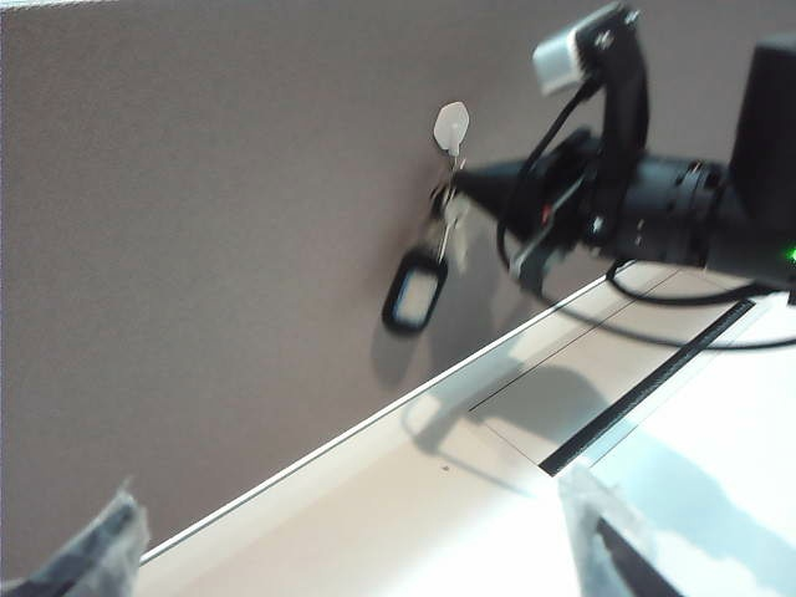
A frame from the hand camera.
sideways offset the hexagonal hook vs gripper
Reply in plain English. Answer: The lateral offset of the hexagonal hook from the gripper fingertips is 35 millimetres right.
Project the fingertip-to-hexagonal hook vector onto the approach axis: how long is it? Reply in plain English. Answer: Ignoring sideways offset, the hexagonal hook is ahead of the fingertips along the tool axis by 323 millimetres.
